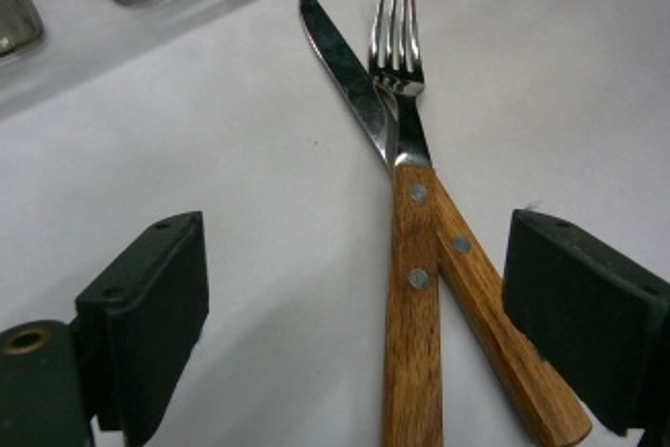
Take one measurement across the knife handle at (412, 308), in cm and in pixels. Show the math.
Real size ≈ 1.4 cm
Opposite edges: (388, 308), (437, 308)
Size in the image = 437 − 388 = 49 px
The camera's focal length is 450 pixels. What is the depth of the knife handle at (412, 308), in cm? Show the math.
Distance from the camera = focal length × real size ÷ size in the image = 450 × 1.4 ÷ 49 = 12.9 cm
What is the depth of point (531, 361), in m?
0.128
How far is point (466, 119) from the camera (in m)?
0.186
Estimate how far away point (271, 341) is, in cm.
13.0
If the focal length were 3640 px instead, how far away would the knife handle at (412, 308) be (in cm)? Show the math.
Distance from the camera = focal length × real size ÷ size in the image = 3640 × 1.4 ÷ 49 = 104.0 cm
